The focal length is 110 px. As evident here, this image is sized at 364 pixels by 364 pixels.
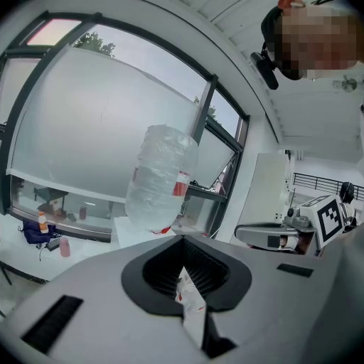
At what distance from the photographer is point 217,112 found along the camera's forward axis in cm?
134.2

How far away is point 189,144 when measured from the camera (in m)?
0.43

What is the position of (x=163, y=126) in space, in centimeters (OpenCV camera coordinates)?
(-8.0, -23.5, 42.3)

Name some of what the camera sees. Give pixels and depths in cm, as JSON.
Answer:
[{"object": "bottle", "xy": [162, 177], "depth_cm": 39.3}]

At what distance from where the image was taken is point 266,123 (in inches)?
57.77

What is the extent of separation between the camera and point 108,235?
0.86 m

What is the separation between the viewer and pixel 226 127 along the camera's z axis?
4.921 feet

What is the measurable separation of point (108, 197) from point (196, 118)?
1.19 m

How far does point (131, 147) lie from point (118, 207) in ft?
1.89

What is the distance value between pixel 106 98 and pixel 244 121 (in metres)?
2.07

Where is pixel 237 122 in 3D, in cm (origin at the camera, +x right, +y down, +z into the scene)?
(95.6, -104.8, 162.1)

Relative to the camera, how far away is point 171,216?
0.45 metres

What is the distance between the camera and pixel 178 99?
3.227ft

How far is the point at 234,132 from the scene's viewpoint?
1616mm

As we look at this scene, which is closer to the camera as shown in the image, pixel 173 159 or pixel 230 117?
pixel 173 159

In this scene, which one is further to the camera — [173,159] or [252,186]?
[252,186]

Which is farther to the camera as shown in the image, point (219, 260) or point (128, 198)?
point (128, 198)

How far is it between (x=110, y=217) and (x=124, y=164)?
1.791 feet
